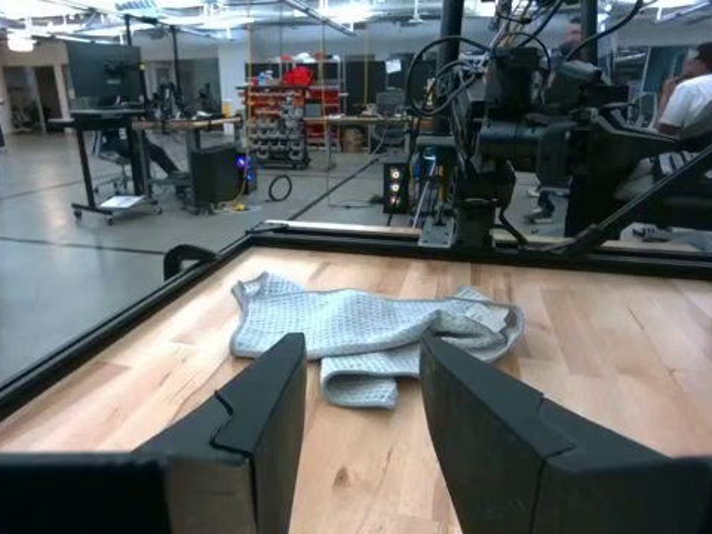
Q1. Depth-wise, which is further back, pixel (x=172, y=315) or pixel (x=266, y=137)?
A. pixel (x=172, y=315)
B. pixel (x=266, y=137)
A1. B

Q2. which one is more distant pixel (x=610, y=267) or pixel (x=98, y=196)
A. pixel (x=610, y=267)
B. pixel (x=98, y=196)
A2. B

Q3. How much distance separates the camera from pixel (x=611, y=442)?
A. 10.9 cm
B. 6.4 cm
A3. B

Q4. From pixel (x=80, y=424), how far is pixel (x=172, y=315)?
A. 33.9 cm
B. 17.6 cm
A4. B

